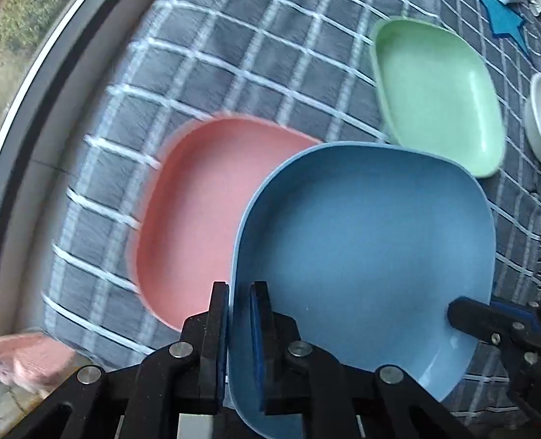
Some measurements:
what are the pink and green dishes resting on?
a grey checked cloth
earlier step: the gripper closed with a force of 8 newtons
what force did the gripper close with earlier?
8 newtons
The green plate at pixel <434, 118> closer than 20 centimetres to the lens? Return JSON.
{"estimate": false}
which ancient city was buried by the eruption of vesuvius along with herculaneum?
pompeii
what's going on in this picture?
black grippers are at a blue dish, with pink and green dishes nearby on a grey checked cloth.
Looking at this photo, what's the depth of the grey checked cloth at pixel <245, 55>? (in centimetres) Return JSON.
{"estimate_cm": 22.0}
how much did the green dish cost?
can't tell from the photo
